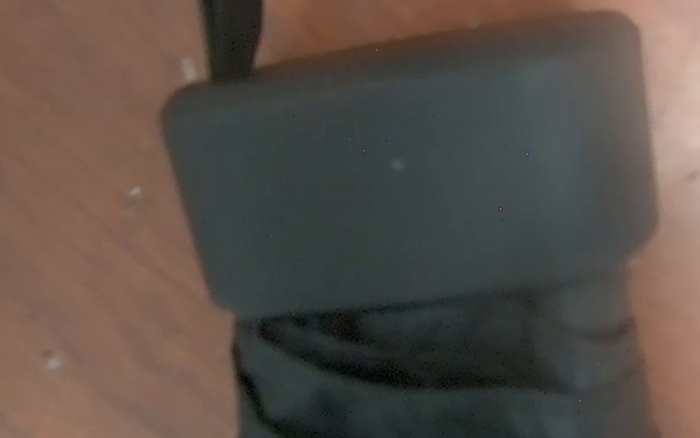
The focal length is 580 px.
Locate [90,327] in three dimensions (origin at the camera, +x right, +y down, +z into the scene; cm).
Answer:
(-4.0, 1.5, 10.9)

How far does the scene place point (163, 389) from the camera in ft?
0.36

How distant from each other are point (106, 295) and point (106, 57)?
36mm

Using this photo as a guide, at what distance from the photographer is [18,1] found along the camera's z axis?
0.09m

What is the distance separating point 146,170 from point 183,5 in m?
0.02

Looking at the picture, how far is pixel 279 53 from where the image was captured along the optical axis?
83mm

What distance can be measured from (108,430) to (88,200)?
1.57 inches

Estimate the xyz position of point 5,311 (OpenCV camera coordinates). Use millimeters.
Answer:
(-54, 13, 112)

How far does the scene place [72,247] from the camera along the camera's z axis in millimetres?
104

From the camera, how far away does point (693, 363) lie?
8.4 cm

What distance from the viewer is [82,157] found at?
9.8cm

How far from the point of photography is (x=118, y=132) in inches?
3.72

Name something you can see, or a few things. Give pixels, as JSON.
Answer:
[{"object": "square handle cap", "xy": [409, 169]}]

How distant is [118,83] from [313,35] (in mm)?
30

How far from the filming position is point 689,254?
0.257 ft
